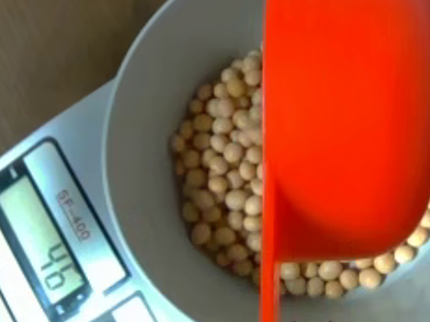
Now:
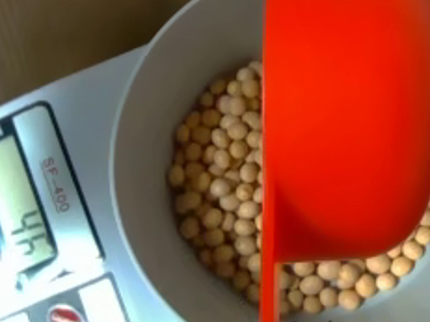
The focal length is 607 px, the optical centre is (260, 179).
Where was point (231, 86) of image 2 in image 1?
[217, 89]
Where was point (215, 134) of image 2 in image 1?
[212, 140]
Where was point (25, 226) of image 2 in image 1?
[52, 259]
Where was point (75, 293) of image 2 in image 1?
[109, 315]
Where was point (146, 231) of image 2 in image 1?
[154, 244]
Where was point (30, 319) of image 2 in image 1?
out of view
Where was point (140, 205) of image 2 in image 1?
[144, 220]
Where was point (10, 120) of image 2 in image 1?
[21, 160]
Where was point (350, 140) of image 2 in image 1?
moved
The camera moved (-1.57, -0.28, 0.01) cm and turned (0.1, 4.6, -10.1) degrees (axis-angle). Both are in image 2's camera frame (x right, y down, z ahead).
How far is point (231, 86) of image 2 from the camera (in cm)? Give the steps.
Same point in image 1: (217, 89)
Lens distortion: small
With the camera's turn undone = (217, 89) rotated by (-0.1, -4.6, 10.1) degrees = (184, 79)
Disparity in x = 184 - 231 = -47 px
Pixels from centre = 184 - 260 = -76 px
Depth = (focal length * move right - pixels from centre * move ahead) / disparity = (607 * (-1.57) - (-76) * 0.01) / (-47) = (-952.99 - (-0.76)) / (-47) = -952.23 / (-47) = 20.3 cm
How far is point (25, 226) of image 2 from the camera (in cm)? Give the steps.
Same point in image 1: (52, 259)
Lens distortion: small
With the camera's turn undone = (52, 259) rotated by (-0.1, -4.6, 10.1) degrees = (-15, 219)
Disparity in x = -15 - 25 = -40 px
Pixels from centre = -15 - 260 = -275 px
Depth = (focal length * move right - pixels from centre * move ahead) / disparity = (607 * (-1.57) - (-275) * 0.01) / (-40) = (-952.99 - (-2.75)) / (-40) = -950.24 / (-40) = 23.8 cm
